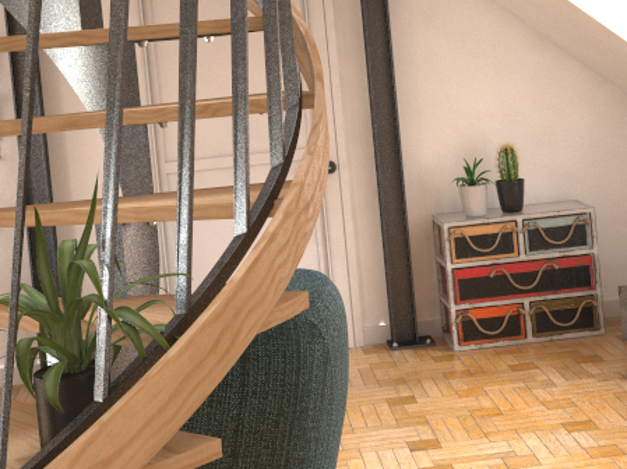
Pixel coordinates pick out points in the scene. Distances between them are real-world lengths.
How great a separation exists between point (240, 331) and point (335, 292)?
1270mm

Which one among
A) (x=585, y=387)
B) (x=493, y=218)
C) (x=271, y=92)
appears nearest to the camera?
(x=271, y=92)

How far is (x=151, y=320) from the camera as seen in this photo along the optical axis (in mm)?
2831

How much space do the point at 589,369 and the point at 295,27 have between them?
10.5 ft

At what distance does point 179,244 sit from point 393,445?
2842mm

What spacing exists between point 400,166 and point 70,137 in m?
1.82

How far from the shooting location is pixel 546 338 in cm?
675

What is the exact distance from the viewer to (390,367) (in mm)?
6534

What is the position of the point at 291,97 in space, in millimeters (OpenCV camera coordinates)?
(-58, -355, 3181)

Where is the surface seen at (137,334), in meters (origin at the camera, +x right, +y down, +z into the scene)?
(-0.36, 0.20, 2.57)

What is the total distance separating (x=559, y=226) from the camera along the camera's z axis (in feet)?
21.9

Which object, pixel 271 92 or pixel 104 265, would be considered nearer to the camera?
pixel 104 265

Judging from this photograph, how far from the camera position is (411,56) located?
22.5ft

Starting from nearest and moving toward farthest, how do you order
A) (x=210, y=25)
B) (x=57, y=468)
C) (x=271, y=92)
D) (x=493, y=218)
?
(x=57, y=468)
(x=271, y=92)
(x=210, y=25)
(x=493, y=218)

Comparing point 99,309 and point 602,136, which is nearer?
point 99,309

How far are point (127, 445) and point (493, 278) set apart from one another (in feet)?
14.4

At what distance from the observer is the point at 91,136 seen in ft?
22.3

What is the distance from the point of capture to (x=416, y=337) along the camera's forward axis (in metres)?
6.95

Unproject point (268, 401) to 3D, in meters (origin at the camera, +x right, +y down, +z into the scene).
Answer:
(-0.13, 0.47, 3.63)

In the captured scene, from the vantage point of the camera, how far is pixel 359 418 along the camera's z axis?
573 cm

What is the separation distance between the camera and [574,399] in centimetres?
568

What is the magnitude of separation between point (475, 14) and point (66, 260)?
15.1 feet

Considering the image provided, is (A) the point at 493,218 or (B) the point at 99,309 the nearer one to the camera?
(B) the point at 99,309
